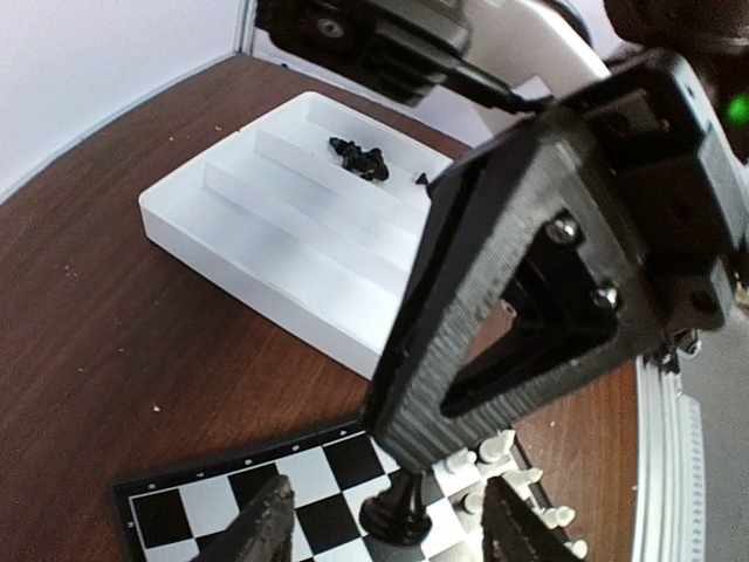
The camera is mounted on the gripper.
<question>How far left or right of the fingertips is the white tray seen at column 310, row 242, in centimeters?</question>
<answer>Roughly 7.0 centimeters left for the white tray seen at column 310, row 242.</answer>
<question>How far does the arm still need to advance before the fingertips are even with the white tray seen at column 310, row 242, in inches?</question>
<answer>10.7 inches or so.</answer>
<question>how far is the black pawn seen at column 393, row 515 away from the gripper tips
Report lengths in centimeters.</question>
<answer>It measures 0.6 centimeters.</answer>
